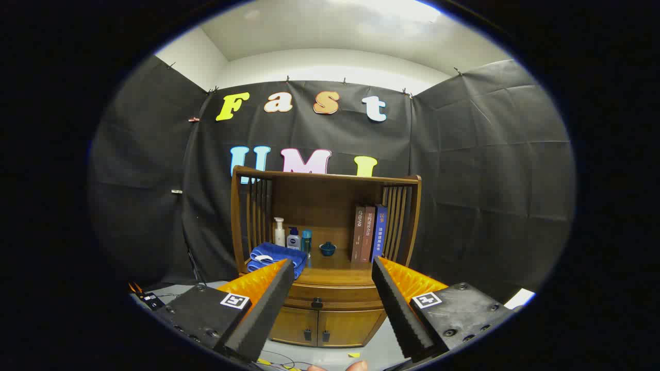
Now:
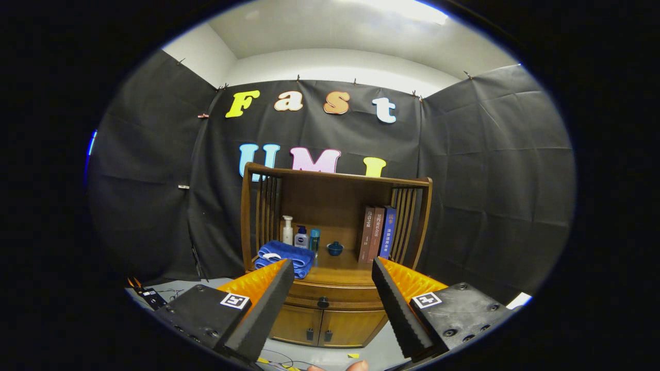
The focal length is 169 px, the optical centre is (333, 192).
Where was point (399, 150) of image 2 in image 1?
[390, 148]
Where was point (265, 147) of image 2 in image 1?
[255, 149]
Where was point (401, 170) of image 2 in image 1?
[392, 168]
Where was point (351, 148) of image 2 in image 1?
[341, 148]
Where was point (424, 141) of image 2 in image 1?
[415, 138]
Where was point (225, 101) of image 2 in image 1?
[215, 104]
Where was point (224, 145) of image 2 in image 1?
[215, 148]
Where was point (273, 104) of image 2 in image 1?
[263, 106]
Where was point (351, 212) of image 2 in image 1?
[342, 212]
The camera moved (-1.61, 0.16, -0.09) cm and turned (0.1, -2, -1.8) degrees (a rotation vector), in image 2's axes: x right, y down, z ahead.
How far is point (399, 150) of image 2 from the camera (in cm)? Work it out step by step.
Same point in image 1: (390, 148)
Lens distortion: too large to triangulate
Depth by eye ≈ 114.0 cm
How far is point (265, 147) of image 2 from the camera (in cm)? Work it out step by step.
Same point in image 1: (255, 149)
Lens distortion: too large to triangulate
Depth by eye ≈ 111.9 cm
